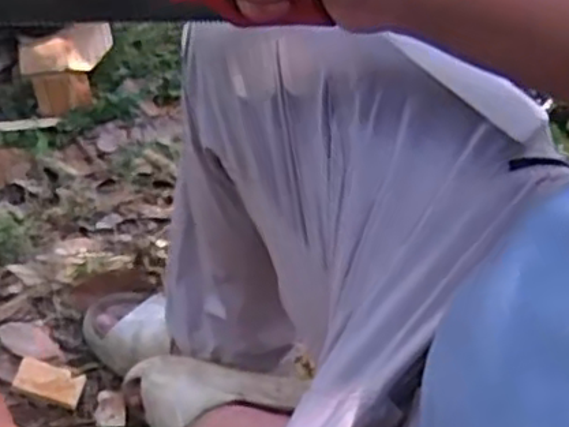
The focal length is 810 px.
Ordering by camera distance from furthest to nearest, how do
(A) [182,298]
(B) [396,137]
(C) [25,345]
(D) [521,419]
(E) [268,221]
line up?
(C) [25,345]
(A) [182,298]
(E) [268,221]
(B) [396,137]
(D) [521,419]

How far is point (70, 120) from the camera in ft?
5.295

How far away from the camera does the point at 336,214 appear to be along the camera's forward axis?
57.5 cm

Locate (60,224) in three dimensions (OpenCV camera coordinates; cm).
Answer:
(-36.1, 1.8, 127.5)

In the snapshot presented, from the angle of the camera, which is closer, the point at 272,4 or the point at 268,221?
the point at 272,4

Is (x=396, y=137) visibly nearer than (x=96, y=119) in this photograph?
Yes

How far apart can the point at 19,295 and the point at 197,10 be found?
67.7 centimetres

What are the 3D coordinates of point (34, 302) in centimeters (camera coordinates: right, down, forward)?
(-33.4, 11.8, 106.0)

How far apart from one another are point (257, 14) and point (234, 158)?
17.7 centimetres

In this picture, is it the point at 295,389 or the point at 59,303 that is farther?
the point at 59,303

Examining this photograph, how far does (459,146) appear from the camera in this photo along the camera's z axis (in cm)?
55.9

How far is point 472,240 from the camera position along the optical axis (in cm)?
53.4

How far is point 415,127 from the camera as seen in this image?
561mm

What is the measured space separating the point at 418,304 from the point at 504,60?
0.511 ft

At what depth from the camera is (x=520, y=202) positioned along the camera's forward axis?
0.550 m

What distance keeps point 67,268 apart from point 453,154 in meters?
0.730

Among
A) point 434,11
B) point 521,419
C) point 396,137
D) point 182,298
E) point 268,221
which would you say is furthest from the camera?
point 182,298

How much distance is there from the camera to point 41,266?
44.52 inches

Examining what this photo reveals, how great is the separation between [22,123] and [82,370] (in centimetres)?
76.5

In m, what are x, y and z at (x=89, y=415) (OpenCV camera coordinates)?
(-0.231, 0.237, 0.951)

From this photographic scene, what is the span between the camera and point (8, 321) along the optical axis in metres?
1.038

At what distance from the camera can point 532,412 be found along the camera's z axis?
32.8cm

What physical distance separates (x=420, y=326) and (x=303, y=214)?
0.131 m
